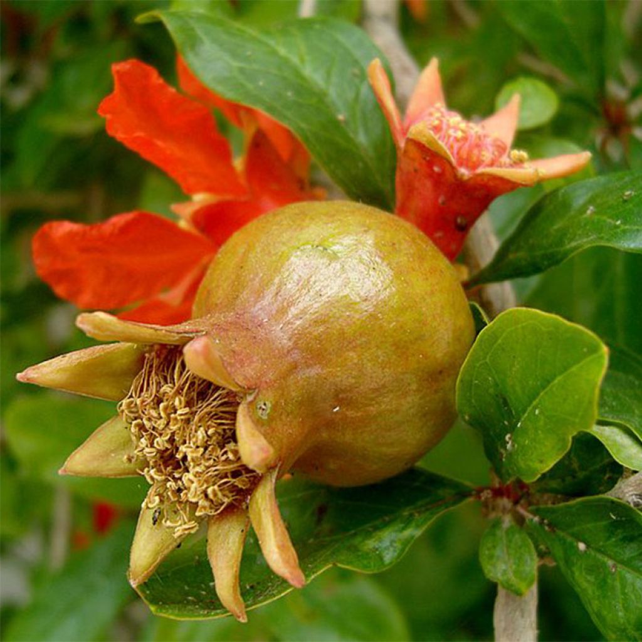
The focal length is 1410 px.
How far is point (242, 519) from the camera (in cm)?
17.3
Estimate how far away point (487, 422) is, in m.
0.182
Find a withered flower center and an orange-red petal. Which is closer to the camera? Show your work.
Withered flower center: pixel (185, 441), depth: about 17.5 cm
Orange-red petal: pixel (116, 259), depth: about 21.4 cm
Depths: 17.5 < 21.4
Closer: withered flower center
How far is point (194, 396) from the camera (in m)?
0.177
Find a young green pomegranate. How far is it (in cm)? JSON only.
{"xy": [275, 381], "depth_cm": 17.0}
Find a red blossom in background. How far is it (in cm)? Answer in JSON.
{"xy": [199, 172], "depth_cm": 21.4}
